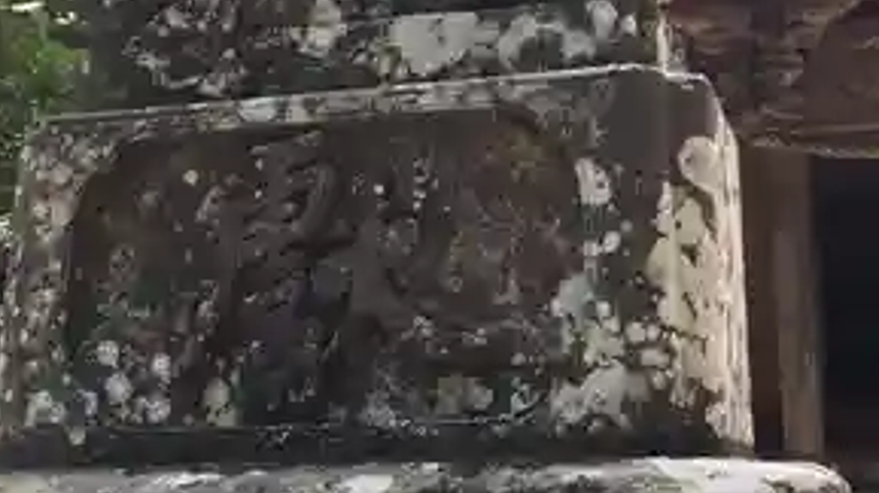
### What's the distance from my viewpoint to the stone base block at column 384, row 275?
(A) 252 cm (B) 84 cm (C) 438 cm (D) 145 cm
A

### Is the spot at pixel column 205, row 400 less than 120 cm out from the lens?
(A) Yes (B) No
B

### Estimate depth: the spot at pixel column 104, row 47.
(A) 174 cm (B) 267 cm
B

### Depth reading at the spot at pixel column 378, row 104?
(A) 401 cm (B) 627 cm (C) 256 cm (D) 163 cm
C

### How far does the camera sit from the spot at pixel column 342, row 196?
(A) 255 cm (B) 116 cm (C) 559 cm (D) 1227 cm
A

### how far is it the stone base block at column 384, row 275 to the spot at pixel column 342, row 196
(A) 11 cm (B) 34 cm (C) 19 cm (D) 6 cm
A

